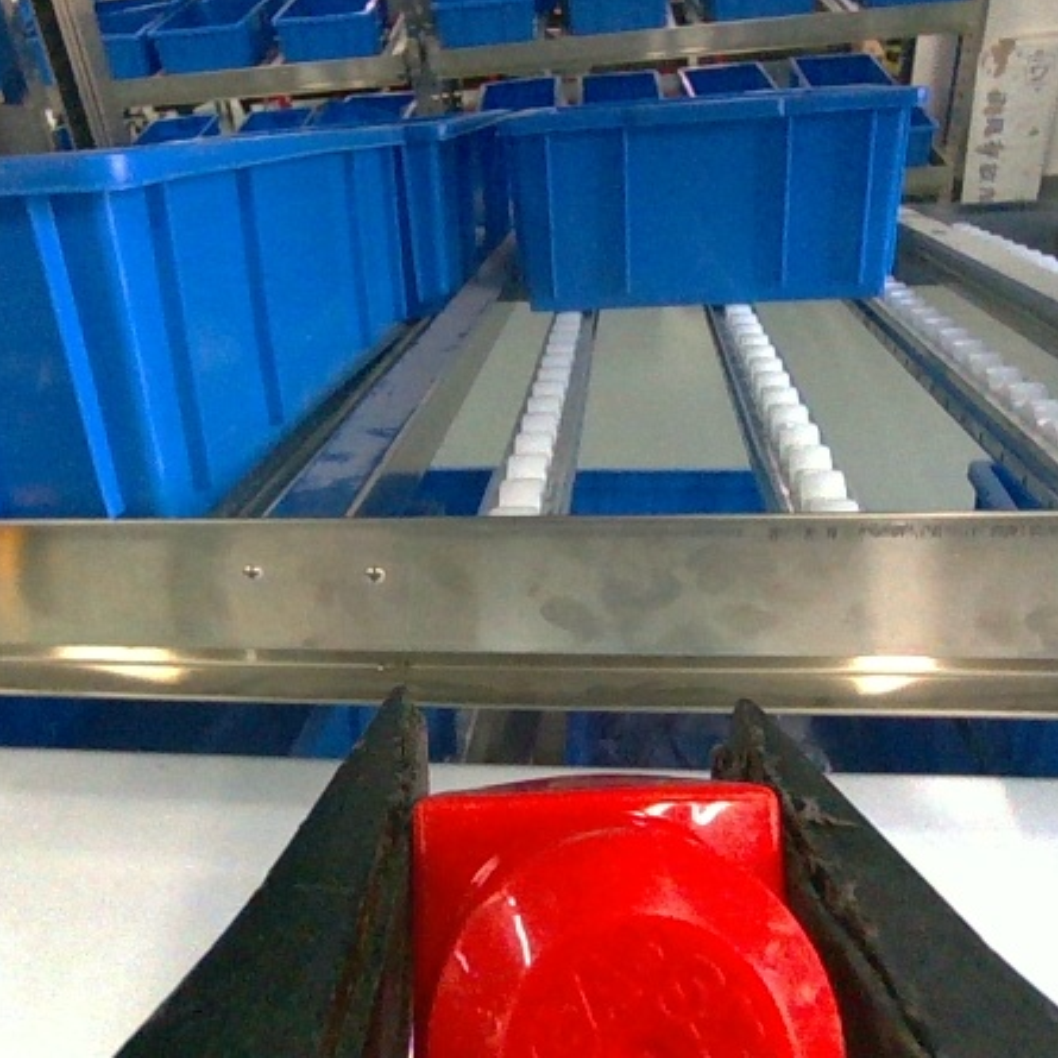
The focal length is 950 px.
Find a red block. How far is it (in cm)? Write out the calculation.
Pixel: (602, 916)
Endpoints: (414, 917), (792, 917)
Span in the image = 792 - 414 = 378 px
Real span ≈ 2.9 cm
Distance from the camera = focal length · real span / span in the image = 950 · 2.9 / 378 = 7.3 cm
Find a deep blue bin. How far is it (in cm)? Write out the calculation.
Pixel: (745, 196)
Endpoints: (513, 209), (900, 190)
Span in the image = √((900 - 513)² + (209 - 190)²) = 387 px
Real span ≈ 32.2 cm
Distance from the camera = focal length · real span / span in the image = 950 · 32.2 / 387 = 79.0 cm
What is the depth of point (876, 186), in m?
0.777
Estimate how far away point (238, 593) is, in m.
0.432
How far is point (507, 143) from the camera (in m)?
0.799
